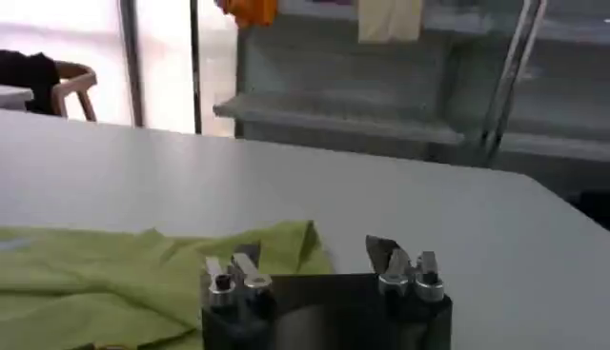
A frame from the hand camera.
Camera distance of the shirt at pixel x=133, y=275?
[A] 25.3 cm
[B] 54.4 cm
[A]
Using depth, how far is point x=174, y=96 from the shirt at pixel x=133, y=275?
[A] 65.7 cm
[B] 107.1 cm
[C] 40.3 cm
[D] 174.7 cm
[D]
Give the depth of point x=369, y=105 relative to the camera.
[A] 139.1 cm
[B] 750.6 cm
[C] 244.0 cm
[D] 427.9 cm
[A]
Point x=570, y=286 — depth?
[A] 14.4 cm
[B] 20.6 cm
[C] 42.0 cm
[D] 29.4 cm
[D]
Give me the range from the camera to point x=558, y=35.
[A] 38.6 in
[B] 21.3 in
[A]
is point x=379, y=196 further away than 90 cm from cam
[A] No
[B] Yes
[A]
